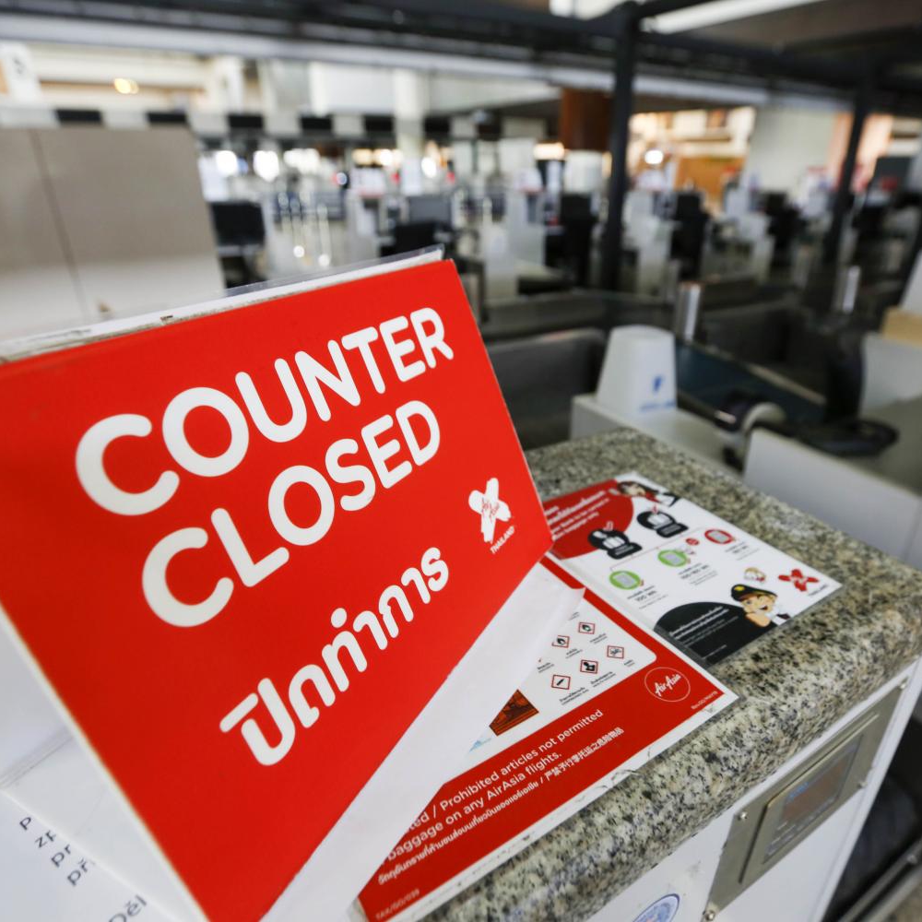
The spot at pixel (x=12, y=209) lies at roughly 1123 millimetres from the camera.
The photo places the silver metal surface @ (x=769, y=816) at a depth of 492 millimetres.
From where the picture was taken, the safety information leaflet @ (x=680, y=567) is about 536 millimetres away.
The camera sees the spot at pixel (x=725, y=594) at a depth of 517 millimetres.
Looking at the spot at pixel (x=277, y=555) and the spot at pixel (x=774, y=348), what sits nearer the lens is the spot at pixel (x=277, y=555).
